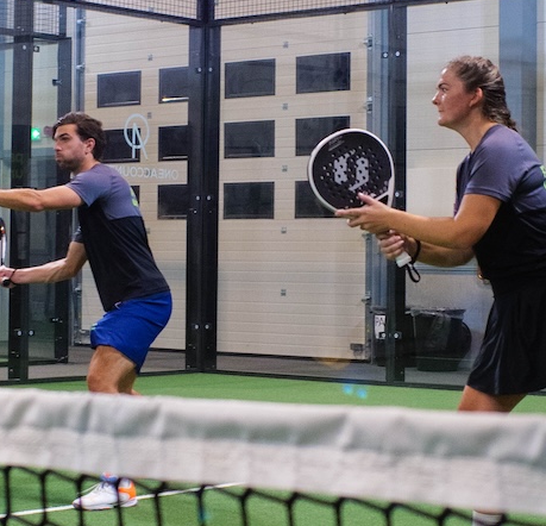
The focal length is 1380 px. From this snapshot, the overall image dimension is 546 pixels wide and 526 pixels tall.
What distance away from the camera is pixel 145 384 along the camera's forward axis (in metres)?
11.1

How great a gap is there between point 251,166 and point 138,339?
6.66 meters

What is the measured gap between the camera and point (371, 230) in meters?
3.87

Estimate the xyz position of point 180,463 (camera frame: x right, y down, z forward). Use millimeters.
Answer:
(-121, 261, 1784)

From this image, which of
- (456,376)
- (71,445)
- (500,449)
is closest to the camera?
(500,449)

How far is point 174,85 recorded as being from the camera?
1218cm

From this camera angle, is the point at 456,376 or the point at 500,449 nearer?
the point at 500,449

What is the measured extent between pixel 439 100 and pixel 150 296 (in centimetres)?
189

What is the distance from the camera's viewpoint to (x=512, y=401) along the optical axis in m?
4.16

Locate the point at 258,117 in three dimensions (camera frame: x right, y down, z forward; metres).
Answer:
(-0.12, -1.26, 12.08)

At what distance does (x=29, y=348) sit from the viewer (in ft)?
37.7

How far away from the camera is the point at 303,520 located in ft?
17.9

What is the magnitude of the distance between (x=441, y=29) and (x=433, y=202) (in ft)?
4.49

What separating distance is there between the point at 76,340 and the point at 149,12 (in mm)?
3088

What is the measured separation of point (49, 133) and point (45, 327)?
1.68m

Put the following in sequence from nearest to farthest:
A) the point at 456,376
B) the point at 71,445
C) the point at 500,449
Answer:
the point at 500,449 → the point at 71,445 → the point at 456,376

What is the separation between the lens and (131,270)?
223 inches

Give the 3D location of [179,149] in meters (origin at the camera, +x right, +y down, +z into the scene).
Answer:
(-0.82, -0.99, 12.10)

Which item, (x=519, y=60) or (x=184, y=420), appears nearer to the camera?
(x=184, y=420)

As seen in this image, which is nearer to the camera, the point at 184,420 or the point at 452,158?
the point at 184,420

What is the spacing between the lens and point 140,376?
1159 centimetres

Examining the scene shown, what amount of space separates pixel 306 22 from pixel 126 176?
2016 millimetres

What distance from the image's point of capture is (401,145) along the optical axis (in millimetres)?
11130
